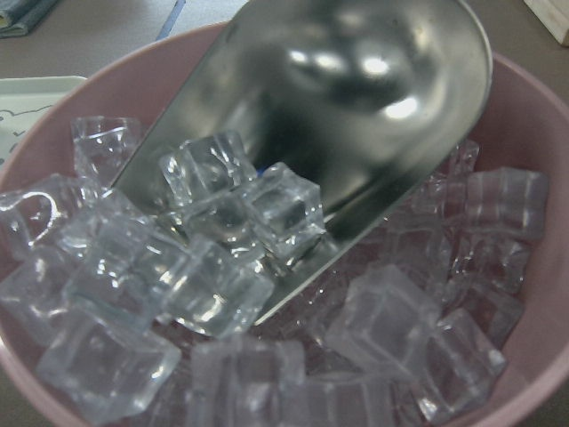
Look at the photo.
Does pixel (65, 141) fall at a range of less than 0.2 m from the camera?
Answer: Yes.
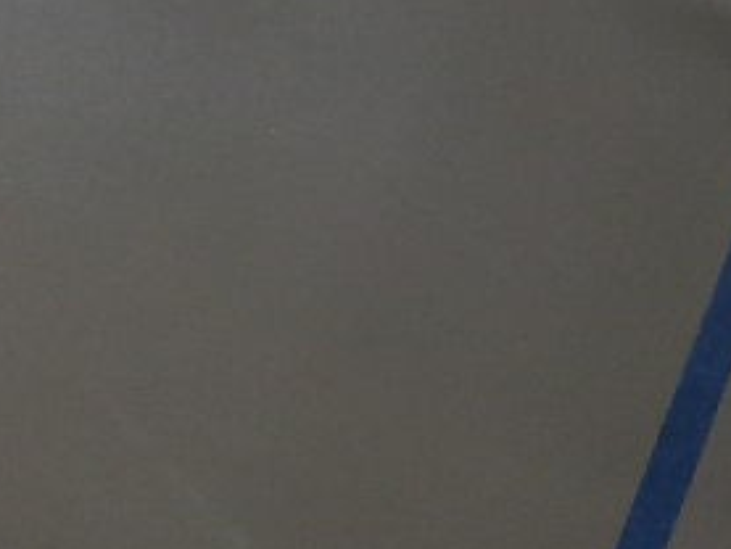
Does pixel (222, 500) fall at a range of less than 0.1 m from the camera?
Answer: No.
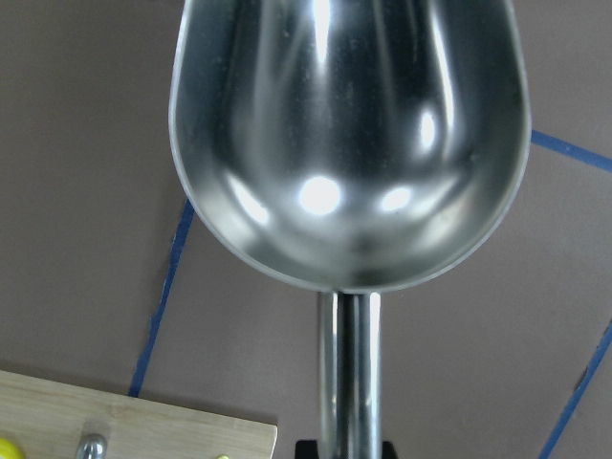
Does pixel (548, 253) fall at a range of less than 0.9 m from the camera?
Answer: Yes.
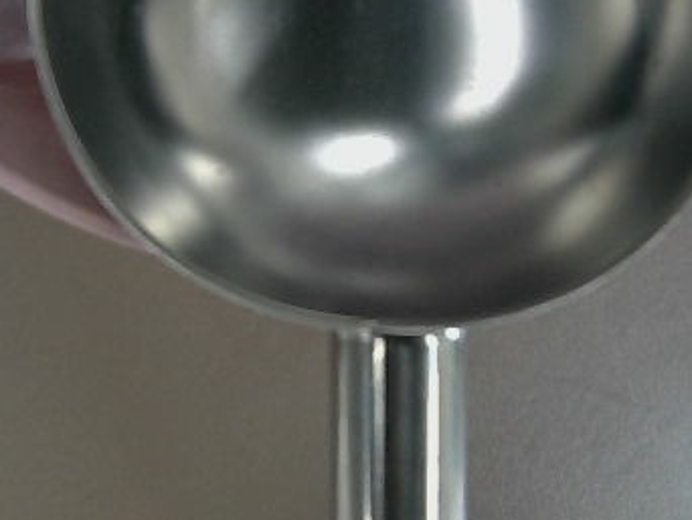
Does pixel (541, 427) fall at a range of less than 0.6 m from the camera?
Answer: Yes.
